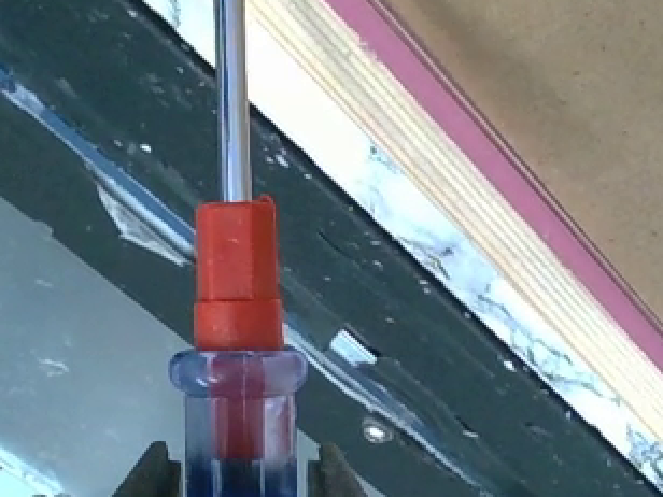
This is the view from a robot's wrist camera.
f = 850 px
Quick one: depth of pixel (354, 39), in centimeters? 15.0 cm
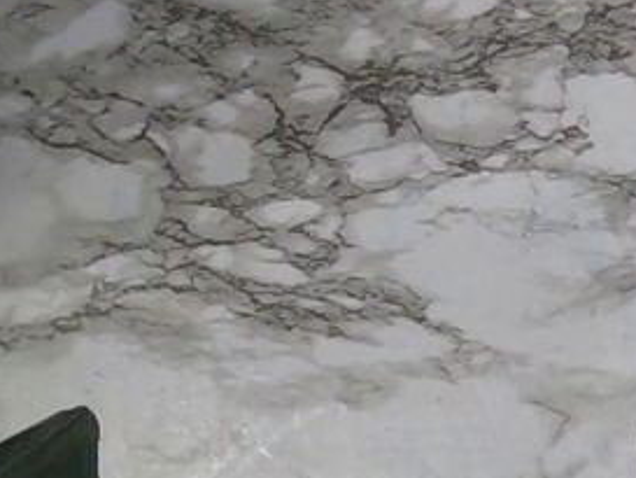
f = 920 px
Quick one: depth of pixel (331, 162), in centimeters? 34.1 cm
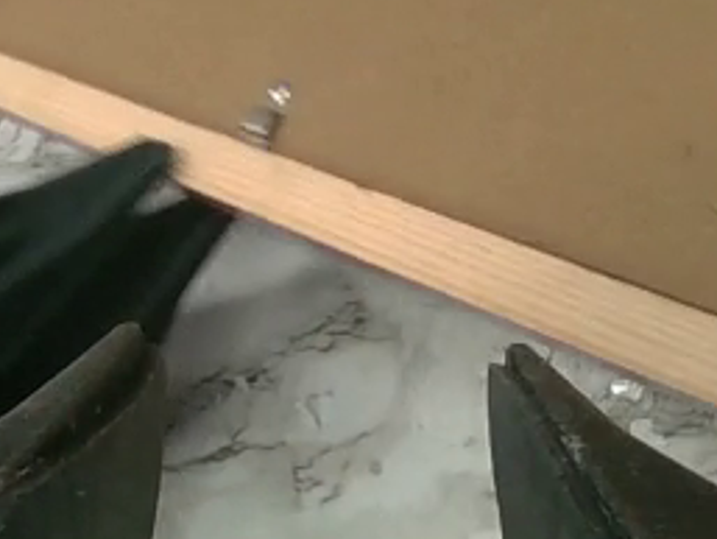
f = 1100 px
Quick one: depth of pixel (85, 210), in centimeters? 26.2 cm
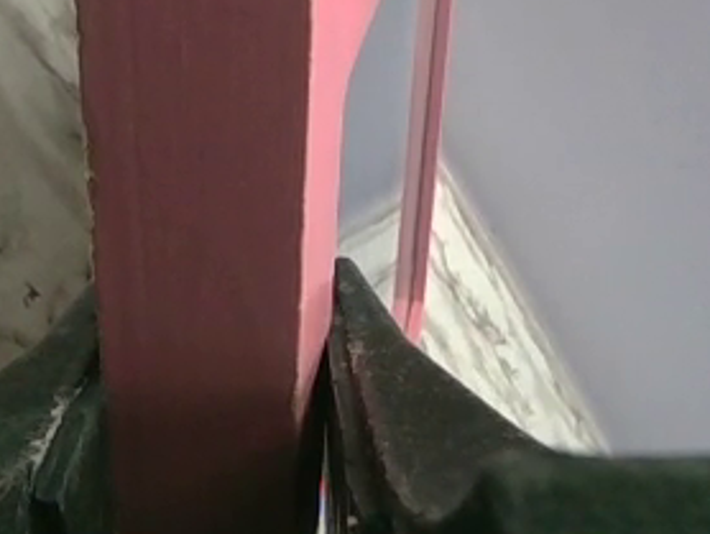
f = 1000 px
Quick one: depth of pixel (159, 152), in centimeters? 8.5 cm
